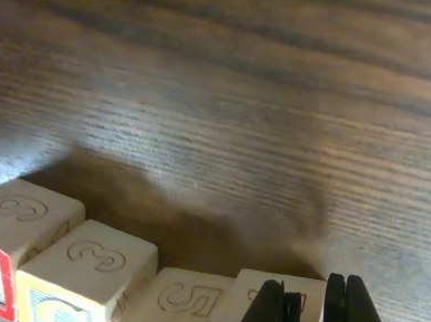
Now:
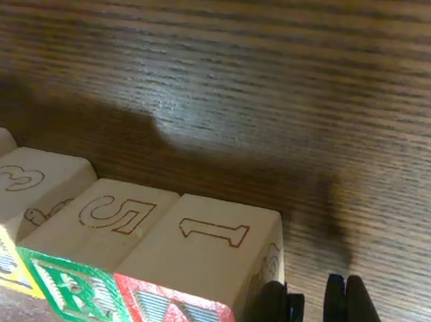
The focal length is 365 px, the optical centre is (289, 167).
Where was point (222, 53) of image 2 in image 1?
[272, 173]
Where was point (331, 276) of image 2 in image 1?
on the gripper
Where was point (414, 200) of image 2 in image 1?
[403, 288]
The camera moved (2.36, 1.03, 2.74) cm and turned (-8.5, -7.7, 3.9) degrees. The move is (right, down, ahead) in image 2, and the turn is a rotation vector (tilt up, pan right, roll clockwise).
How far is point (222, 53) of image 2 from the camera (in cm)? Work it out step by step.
Match in image 1: (272, 173)
Lens distortion: small
Corrected for the turn = (272, 173) rotated by (8.5, 7.7, -3.9) degrees = (320, 118)
Shift in x = 320 - 222 = 98 px
Pixels from centre = 320 - 289 = 31 px
Depth = (focal length · move right - pixels from centre · move ahead) / shift = (365 · 2.36 - 31 · 2.74) / 98 = (861.4 - 84.94) / 98 = 776.46 / 98 = 7.9 cm
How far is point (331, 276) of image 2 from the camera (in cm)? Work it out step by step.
Match in image 1: it moves with the camera, so can't triangulate
Depth by eye ≈ 9.0 cm
